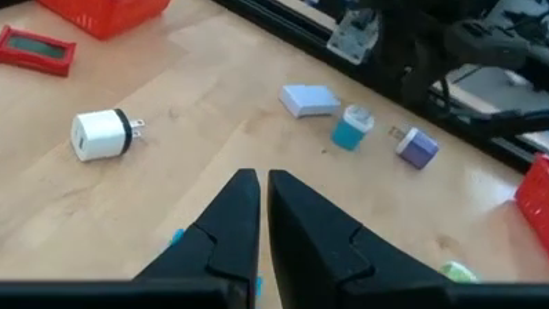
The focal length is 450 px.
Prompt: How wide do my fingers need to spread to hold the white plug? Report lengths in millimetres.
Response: 33 mm.

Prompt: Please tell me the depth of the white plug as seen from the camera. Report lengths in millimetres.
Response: 308 mm.

